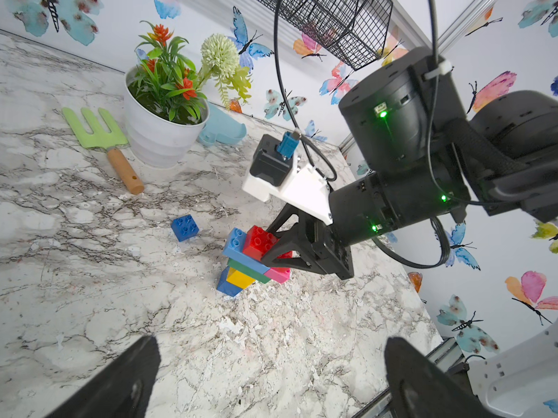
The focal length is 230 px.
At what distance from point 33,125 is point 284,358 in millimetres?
517

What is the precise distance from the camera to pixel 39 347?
0.230 metres

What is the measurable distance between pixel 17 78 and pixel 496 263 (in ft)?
3.607

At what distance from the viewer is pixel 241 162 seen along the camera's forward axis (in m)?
0.574

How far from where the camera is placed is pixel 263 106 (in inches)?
28.87

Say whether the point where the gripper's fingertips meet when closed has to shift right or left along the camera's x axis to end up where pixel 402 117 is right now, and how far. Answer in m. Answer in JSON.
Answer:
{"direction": "right", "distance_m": 0.080}

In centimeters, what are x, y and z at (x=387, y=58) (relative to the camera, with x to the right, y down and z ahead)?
(34.0, -44.3, 76.2)

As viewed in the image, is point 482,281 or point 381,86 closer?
point 381,86

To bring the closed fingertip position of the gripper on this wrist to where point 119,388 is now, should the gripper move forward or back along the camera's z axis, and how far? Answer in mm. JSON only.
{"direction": "back", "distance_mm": 23}

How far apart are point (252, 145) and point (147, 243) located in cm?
38.5

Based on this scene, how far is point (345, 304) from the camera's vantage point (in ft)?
1.716

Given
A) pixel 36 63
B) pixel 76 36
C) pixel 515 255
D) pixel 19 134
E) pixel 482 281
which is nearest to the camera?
pixel 19 134

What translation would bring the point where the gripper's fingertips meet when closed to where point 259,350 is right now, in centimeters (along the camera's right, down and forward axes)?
(-2.8, 15.5, 26.7)

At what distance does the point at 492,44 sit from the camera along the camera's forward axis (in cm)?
66.7

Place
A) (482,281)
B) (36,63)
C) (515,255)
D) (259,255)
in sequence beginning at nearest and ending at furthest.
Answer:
1. (259,255)
2. (36,63)
3. (515,255)
4. (482,281)

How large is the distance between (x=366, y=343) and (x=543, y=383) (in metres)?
0.252

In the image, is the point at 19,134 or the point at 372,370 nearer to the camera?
the point at 19,134

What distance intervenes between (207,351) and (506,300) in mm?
761

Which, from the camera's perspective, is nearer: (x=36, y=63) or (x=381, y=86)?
(x=381, y=86)

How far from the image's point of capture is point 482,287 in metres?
0.671

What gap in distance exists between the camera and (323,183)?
228 mm

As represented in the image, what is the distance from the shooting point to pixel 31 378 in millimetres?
217

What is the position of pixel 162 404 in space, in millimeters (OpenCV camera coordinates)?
(-136, 214, 263)

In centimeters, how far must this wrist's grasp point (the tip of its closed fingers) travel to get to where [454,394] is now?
5.9

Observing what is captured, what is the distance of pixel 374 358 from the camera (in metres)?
0.489

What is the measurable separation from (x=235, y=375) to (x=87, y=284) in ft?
0.738

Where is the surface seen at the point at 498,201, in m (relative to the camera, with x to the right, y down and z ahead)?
(0.140, -0.004, 0.156)
